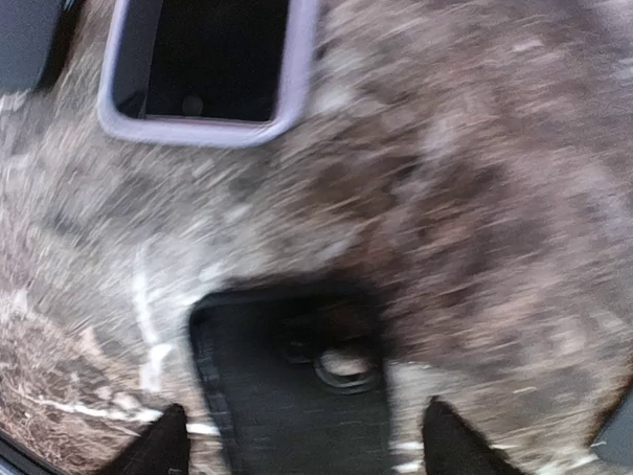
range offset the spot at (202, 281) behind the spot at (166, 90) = 0.021 meters
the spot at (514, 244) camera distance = 0.117 meters
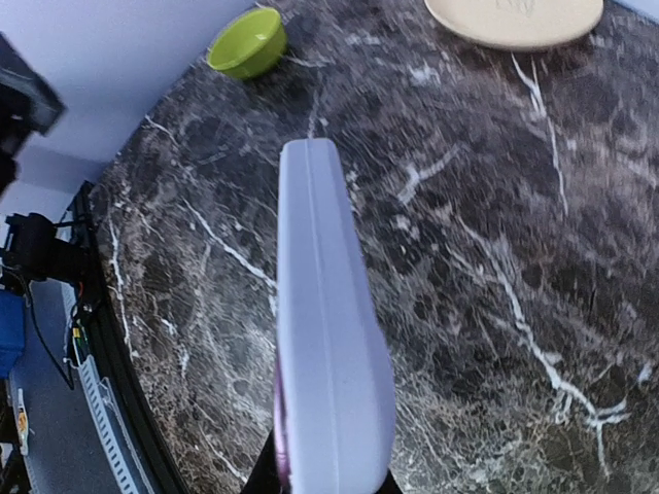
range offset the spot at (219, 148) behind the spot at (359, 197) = 0.109 meters
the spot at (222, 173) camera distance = 0.394 meters
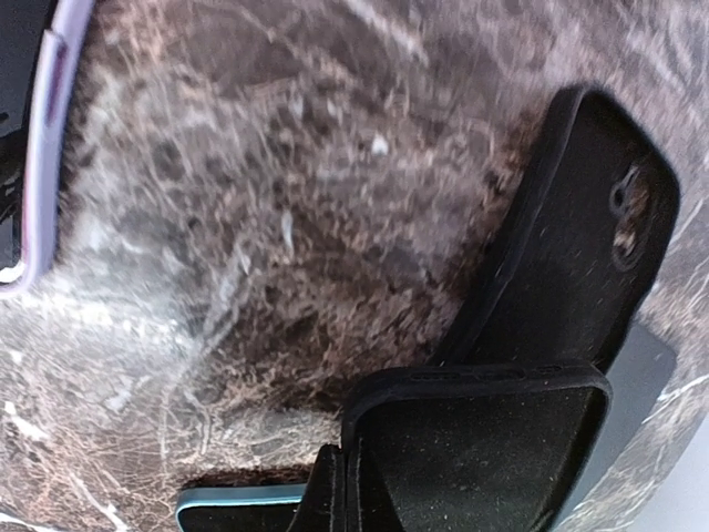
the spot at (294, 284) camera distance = 0.098 meters
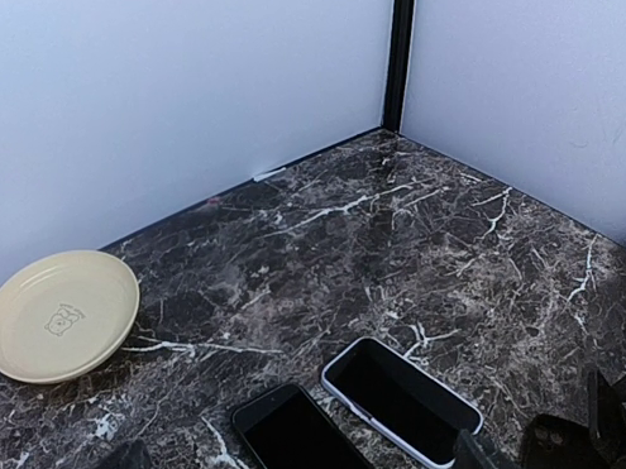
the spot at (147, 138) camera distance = 0.553 meters
